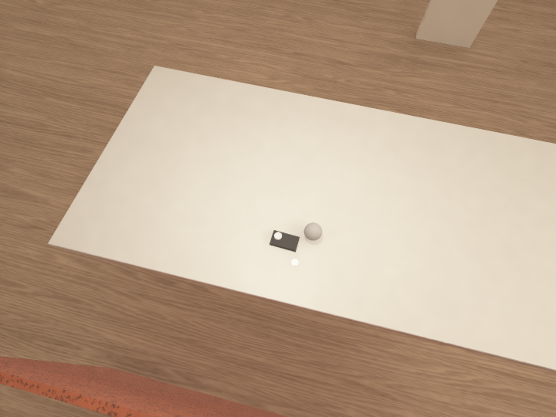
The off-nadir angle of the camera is 28 degrees.
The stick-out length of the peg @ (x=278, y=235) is 0.01 metres.
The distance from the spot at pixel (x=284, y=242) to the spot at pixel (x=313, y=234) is 0.09 metres.
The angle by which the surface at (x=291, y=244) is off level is 1 degree.
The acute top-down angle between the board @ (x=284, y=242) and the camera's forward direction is 77 degrees.
